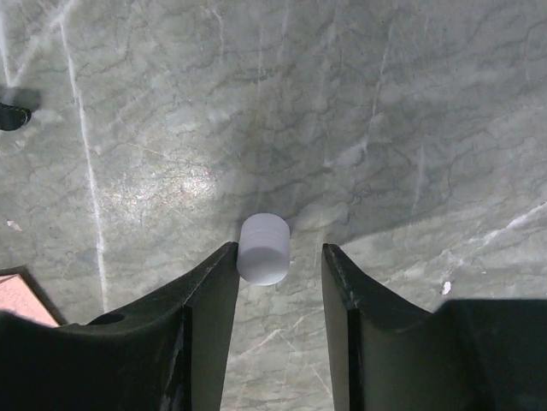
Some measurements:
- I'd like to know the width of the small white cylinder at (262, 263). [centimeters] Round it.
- 2 centimeters.
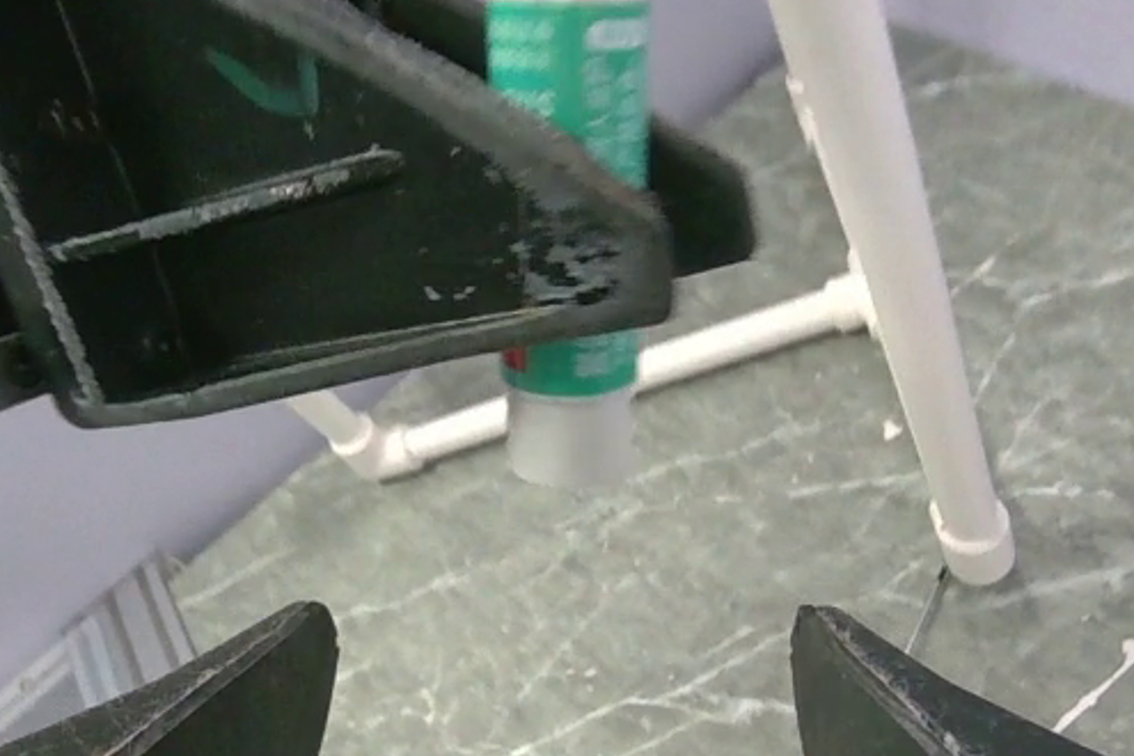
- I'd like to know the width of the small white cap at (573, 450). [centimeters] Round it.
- 2 centimeters.
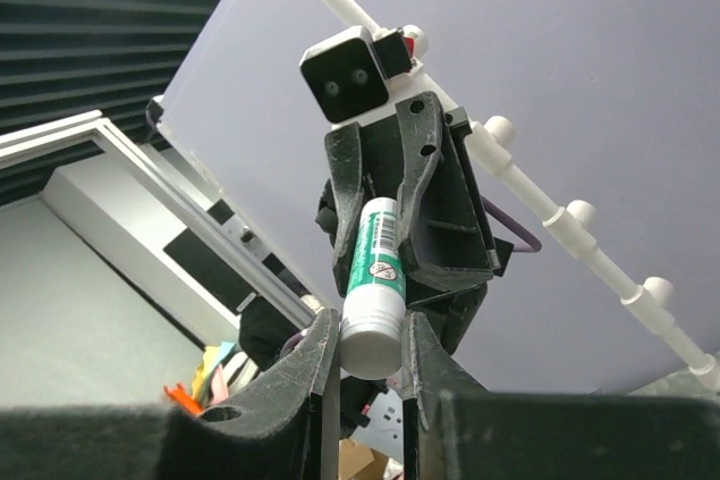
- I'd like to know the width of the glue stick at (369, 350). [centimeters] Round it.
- 2 centimeters.
